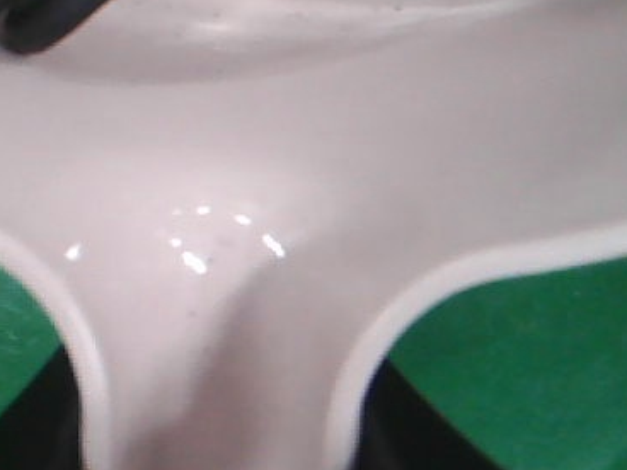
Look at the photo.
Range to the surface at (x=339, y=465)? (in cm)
11.2 centimetres
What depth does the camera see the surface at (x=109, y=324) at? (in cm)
10.6 centimetres
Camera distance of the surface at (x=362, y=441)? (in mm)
101 millimetres
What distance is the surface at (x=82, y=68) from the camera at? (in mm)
134 millimetres
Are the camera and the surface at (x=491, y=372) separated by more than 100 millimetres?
yes
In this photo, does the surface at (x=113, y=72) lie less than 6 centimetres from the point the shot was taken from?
no
